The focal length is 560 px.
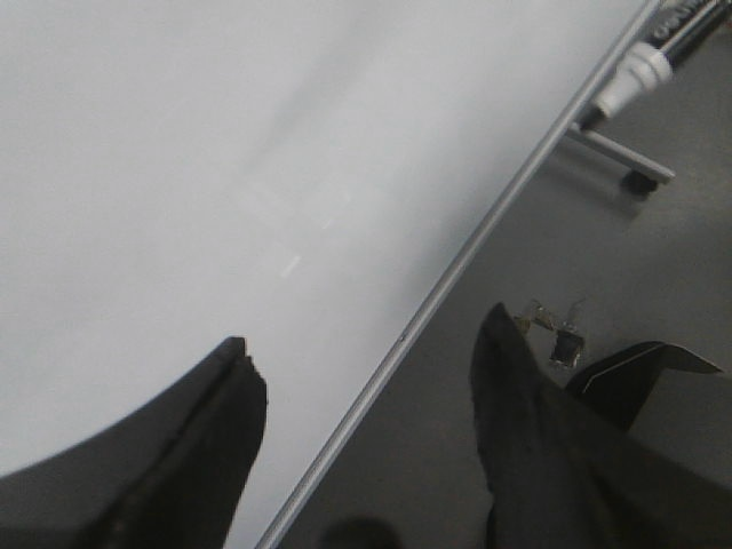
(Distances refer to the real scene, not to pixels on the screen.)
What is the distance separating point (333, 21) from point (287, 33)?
3.3 centimetres

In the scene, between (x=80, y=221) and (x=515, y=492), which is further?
(x=80, y=221)

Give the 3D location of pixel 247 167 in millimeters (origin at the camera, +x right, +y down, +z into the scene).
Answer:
(-68, -47, 323)

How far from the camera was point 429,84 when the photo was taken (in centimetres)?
39.3

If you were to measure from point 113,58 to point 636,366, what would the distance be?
924 mm

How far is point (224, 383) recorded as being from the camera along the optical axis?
0.098 m

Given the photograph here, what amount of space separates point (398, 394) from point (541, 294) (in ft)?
1.145

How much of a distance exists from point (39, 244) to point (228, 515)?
0.707 ft

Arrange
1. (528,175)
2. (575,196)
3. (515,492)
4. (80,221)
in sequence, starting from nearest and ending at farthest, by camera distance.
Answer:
(515,492)
(80,221)
(528,175)
(575,196)

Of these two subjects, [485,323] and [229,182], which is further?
[229,182]

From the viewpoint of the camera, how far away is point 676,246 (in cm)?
113.7

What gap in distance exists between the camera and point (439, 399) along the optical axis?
1082 millimetres

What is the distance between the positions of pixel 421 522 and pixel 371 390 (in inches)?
27.61

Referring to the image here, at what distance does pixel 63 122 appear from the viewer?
260 millimetres

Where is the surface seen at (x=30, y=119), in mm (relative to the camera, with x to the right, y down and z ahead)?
(-149, -58, 251)

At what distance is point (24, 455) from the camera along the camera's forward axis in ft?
0.934

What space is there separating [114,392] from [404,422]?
2.738 ft

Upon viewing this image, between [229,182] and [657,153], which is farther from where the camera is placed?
[657,153]

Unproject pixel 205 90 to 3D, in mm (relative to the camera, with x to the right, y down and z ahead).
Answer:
(-85, -83, 297)

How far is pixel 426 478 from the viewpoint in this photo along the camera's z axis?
40.74 inches

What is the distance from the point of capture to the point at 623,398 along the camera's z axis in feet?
2.995

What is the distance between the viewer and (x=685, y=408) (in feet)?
2.469

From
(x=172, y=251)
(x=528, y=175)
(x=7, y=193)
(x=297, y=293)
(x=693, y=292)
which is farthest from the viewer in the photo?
(x=693, y=292)
